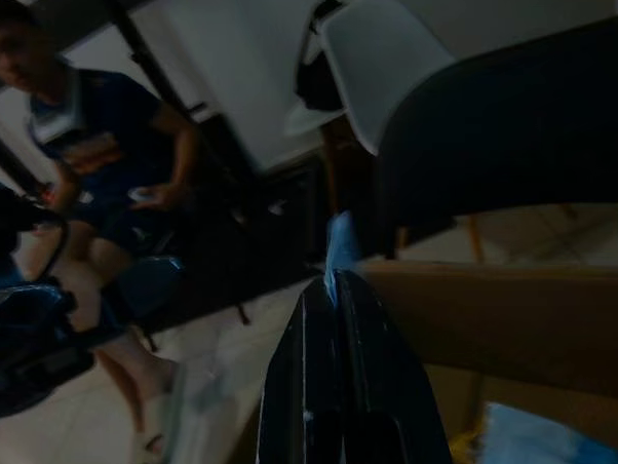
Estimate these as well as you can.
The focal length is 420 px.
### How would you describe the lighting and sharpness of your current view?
The view is dark and rather blurry.

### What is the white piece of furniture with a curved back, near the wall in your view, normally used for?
Sitting on

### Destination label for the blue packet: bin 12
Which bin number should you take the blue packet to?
Bin 12

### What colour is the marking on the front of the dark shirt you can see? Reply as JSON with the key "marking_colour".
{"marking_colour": "orange"}

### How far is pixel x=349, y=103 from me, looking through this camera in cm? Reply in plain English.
It's roughly 108.4 cm from the lens.

